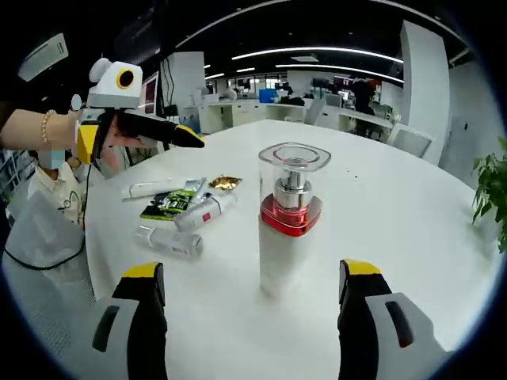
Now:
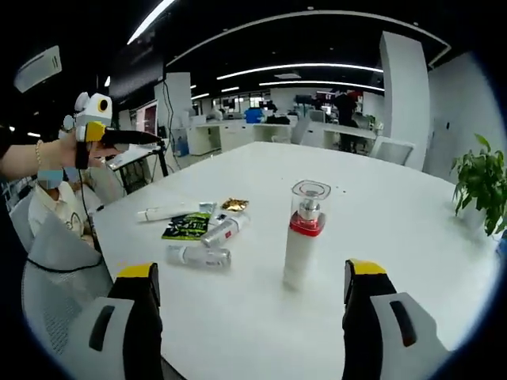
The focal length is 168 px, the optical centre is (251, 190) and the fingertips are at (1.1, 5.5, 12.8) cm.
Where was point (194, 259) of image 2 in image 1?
[161, 243]
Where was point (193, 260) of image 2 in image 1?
[160, 244]
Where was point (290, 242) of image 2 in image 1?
[263, 239]
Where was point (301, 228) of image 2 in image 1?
[278, 222]
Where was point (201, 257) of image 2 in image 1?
[168, 242]
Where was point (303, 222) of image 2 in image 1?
[281, 211]
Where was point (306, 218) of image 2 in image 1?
[287, 205]
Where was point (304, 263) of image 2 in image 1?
[285, 269]
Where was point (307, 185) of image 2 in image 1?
[291, 149]
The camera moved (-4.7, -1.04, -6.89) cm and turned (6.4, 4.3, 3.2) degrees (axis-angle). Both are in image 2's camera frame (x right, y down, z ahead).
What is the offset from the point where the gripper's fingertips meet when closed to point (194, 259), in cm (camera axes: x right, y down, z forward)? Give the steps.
In image 1: (161, 243)
Lens distortion: too large to triangulate
Depth by eye ≈ 26.8 cm
Right of the camera ≈ -10.1 cm
Down from the camera ≈ 12.2 cm
From the fingertips = (right, down, depth) - fingertips = (-10.1, 12.2, 26.8) - (1.1, 5.5, 12.8) = (-11.2, 6.7, 14.0) cm
Would closing now pinch that exact spot? no
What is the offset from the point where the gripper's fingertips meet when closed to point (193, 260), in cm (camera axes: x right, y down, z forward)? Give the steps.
In image 1: (160, 244)
Lens distortion: too large to triangulate
Depth by eye ≈ 26.8 cm
Right of the camera ≈ -10.2 cm
Down from the camera ≈ 12.4 cm
From the fingertips = (right, down, depth) - fingertips = (-10.2, 12.4, 26.8) - (1.1, 5.5, 12.8) = (-11.3, 6.9, 14.0) cm
Would closing now pinch that exact spot? no
